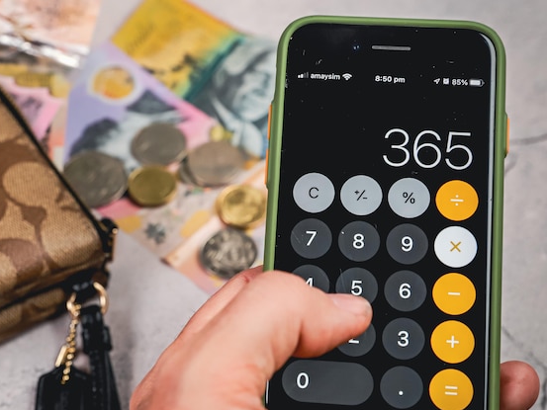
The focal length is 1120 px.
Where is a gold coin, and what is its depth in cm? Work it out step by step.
Pixel: (151, 186)
Edges: (127, 187), (176, 186)
Span in the image = sqrt((176 - 127)^2 + (187 - 186)^2) = 49 px
True span: about 2.3 cm
Depth = focal length * true span / span in the image = 1120 * 2.3 / 49 = 52.6 cm
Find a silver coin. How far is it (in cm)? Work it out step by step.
Pixel: (96, 178)
Edges: (68, 162), (125, 192)
Span in the image = sqrt((125 - 68)^2 + (192 - 162)^2) = 64 px
True span: about 3.0 cm
Depth = focal length * true span / span in the image = 1120 * 3.0 / 64 = 52.5 cm
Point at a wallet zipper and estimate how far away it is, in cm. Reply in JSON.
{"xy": [7, 100], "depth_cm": 50.6}
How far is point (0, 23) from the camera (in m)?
0.57
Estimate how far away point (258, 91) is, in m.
0.54
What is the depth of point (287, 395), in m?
0.39
